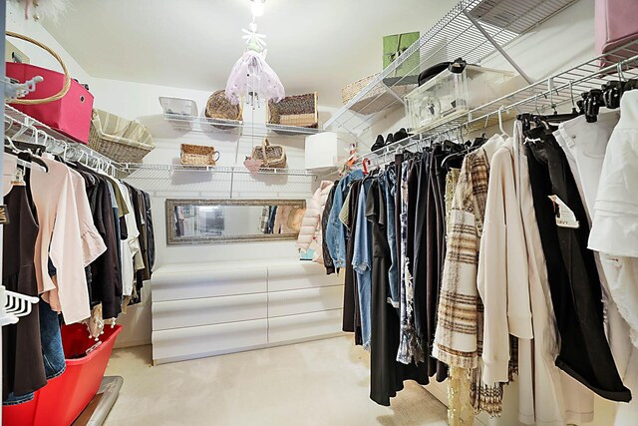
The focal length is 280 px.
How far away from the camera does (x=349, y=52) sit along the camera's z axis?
2234 millimetres

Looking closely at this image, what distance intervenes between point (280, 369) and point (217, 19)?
253 centimetres

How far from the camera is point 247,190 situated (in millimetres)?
3059

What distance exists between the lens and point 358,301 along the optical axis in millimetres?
1639

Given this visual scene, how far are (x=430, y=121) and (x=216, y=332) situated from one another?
2291mm

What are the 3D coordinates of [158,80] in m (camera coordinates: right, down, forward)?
(-1.51, -1.25, 2.67)

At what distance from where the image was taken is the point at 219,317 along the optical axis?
2.44m

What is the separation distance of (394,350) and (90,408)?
185 cm

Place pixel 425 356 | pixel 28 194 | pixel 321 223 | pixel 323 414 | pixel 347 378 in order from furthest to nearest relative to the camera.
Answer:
pixel 321 223
pixel 347 378
pixel 323 414
pixel 425 356
pixel 28 194

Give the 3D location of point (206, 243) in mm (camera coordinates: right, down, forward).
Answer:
(-1145, 315, 2896)

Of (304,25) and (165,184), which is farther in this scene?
(165,184)

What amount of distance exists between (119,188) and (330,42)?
176 cm

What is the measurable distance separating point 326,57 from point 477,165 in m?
1.76

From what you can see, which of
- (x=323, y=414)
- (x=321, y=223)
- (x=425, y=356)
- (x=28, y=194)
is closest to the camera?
(x=28, y=194)

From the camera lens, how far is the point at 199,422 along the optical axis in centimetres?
165

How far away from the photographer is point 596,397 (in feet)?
3.57

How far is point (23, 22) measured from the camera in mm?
1664

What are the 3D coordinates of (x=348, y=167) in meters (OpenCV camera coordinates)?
(0.24, -0.38, 2.33)

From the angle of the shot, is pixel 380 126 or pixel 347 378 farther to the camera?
pixel 380 126

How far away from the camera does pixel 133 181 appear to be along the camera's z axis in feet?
8.90

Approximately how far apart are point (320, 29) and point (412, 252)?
5.40 ft

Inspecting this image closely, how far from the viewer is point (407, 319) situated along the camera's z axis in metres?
1.28
